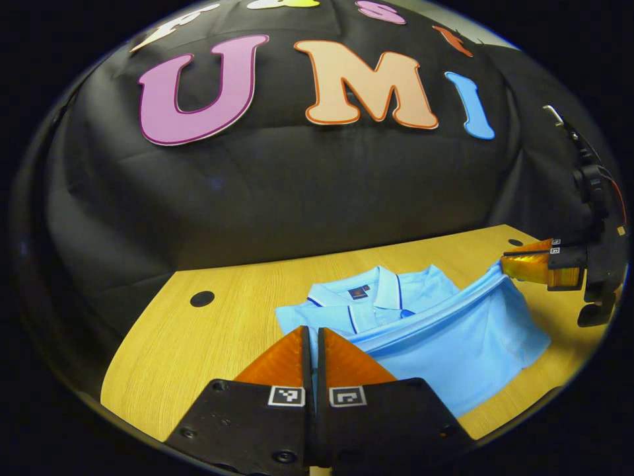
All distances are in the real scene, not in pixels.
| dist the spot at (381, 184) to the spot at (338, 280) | 10.0 inches. |
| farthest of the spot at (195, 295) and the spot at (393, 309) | The spot at (195, 295). |
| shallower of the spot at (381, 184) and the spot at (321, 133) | The spot at (321, 133). |
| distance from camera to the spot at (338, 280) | 15.2 inches. |
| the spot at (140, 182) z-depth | 12.9 inches. |
